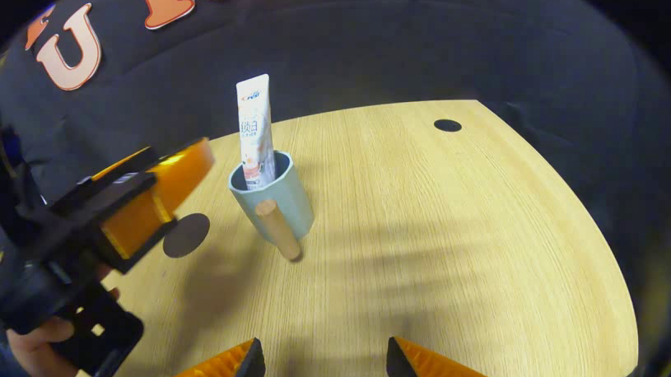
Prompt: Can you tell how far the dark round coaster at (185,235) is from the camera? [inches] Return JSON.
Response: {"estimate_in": 13.8}

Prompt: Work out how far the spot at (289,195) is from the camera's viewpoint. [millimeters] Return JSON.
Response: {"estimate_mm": 268}

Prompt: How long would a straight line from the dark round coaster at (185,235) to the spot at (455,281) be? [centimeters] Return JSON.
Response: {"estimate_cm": 37.1}

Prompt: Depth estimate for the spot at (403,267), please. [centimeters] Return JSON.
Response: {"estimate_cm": 24.9}

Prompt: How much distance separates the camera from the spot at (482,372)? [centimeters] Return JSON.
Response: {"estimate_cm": 14.7}

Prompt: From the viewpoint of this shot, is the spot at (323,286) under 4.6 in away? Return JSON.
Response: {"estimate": false}

